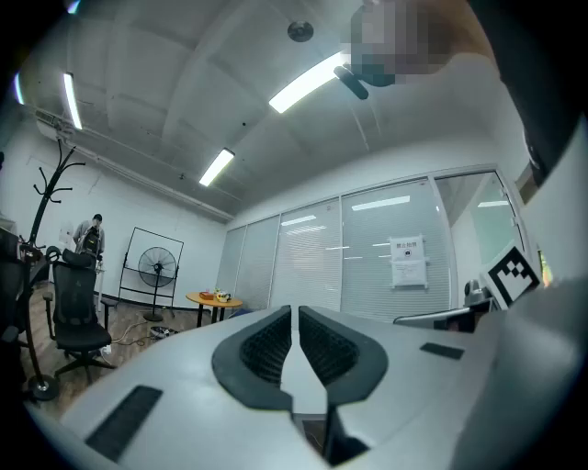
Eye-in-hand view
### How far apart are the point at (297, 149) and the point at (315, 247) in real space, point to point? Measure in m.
2.14

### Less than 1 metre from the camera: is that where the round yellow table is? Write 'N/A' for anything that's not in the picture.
no

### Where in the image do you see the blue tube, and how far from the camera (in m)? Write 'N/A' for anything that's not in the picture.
N/A

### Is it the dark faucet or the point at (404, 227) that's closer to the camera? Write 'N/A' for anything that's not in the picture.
N/A

